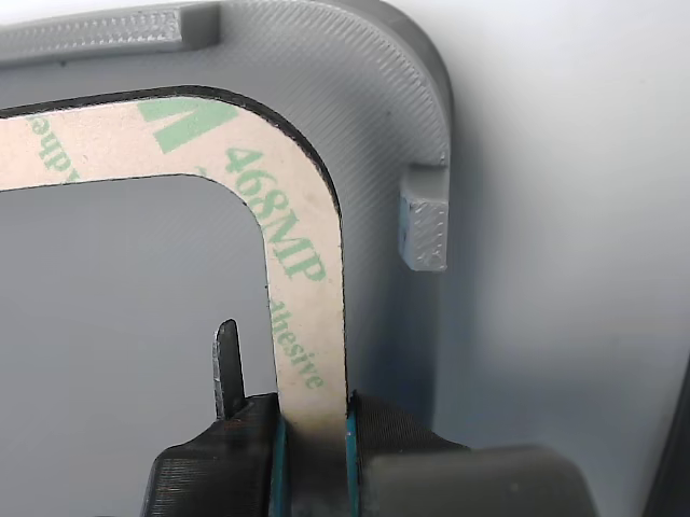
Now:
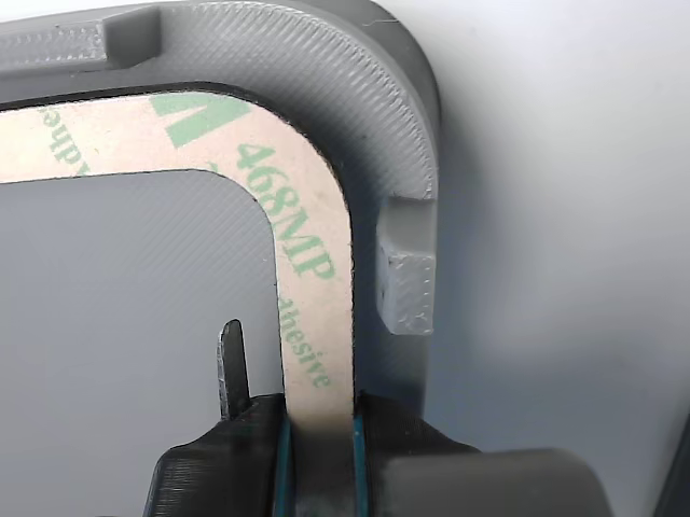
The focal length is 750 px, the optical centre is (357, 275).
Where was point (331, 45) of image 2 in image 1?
[363, 36]
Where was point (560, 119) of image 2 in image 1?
[557, 111]
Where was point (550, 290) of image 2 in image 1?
[551, 265]
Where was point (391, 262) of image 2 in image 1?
[412, 207]
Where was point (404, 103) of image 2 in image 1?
[422, 85]
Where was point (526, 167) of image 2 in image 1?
[528, 154]
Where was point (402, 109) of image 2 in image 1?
[421, 89]
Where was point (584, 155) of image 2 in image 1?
[580, 143]
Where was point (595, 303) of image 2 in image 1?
[592, 277]
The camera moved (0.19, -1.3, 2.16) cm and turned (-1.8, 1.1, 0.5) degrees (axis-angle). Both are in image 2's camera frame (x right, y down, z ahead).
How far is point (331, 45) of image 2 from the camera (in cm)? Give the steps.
Match in image 1: (363, 36)
Lens distortion: too large to triangulate
Estimated depth: about 10.5 cm
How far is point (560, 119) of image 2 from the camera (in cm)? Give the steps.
Match in image 1: (557, 111)
Lens distortion: too large to triangulate
Estimated depth: about 15.8 cm
